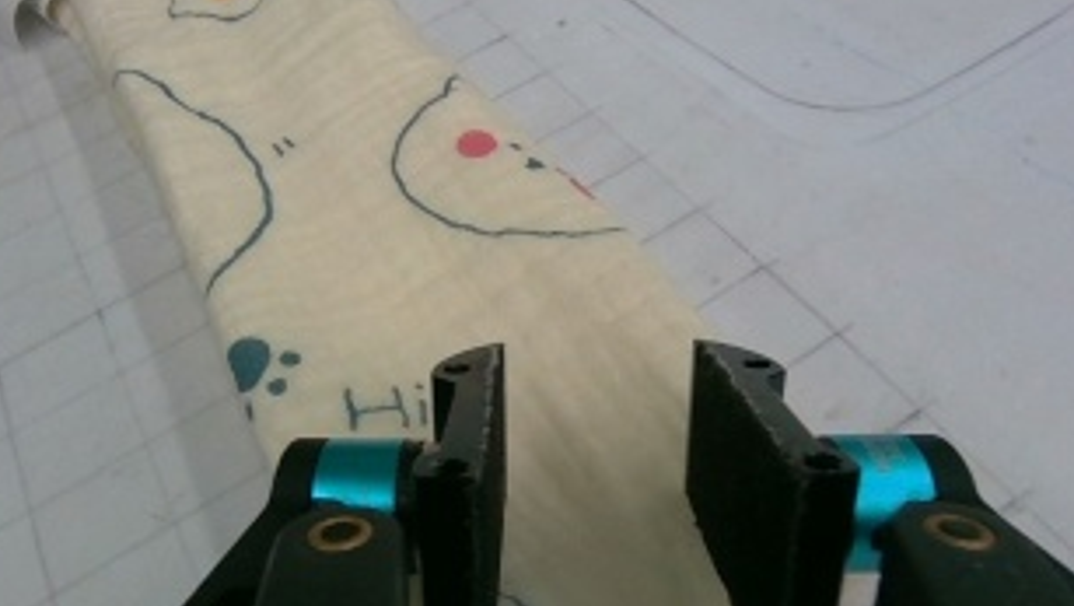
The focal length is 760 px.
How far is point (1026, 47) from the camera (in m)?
0.168
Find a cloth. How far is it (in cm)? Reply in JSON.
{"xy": [393, 236], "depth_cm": 13.6}
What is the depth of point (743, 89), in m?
0.173
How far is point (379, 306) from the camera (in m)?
0.125
